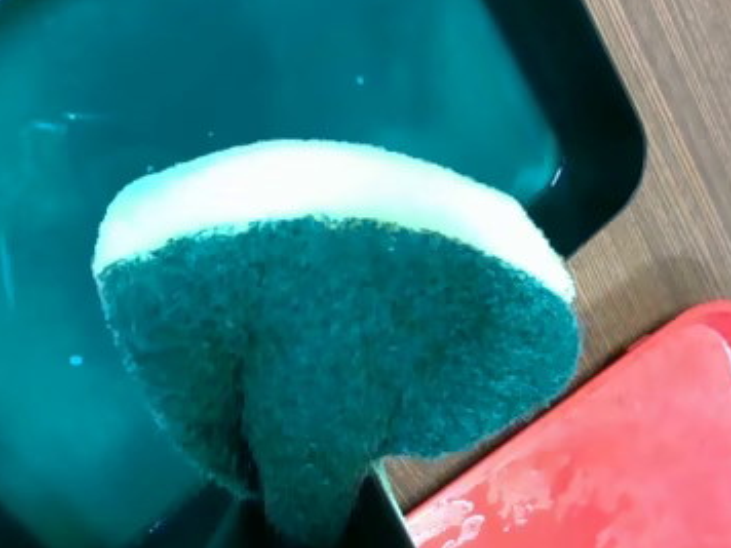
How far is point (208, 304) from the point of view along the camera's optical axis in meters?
0.066

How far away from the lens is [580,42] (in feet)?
0.796

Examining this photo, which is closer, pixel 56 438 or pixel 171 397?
pixel 171 397

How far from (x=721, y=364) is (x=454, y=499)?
15.5 cm

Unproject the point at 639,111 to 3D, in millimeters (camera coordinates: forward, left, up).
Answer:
(302, -120, 72)

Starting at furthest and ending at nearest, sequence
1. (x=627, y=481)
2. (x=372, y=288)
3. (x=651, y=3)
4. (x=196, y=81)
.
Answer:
(x=627, y=481) > (x=651, y=3) > (x=196, y=81) > (x=372, y=288)

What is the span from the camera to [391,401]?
0.077 m

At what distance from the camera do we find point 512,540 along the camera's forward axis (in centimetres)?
31.1

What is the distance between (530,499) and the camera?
1.018 feet

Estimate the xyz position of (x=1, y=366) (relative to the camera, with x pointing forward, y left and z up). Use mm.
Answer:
(213, 122, -31)

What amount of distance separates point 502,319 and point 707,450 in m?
0.330

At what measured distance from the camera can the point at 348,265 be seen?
0.065 meters

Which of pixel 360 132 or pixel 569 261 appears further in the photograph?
pixel 569 261

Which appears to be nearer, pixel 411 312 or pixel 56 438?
pixel 411 312

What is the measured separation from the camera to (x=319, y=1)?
23.4 cm

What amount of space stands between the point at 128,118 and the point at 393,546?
7.31 inches

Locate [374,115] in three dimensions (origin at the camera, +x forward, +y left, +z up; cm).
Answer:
(25.0, -0.3, 5.9)

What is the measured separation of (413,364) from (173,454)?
19.2 cm

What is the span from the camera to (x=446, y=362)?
2.95 inches

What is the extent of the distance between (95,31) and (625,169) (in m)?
0.193

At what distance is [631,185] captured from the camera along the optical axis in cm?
25.0

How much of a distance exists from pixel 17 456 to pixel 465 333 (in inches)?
8.05

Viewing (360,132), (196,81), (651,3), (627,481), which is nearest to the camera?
(196,81)
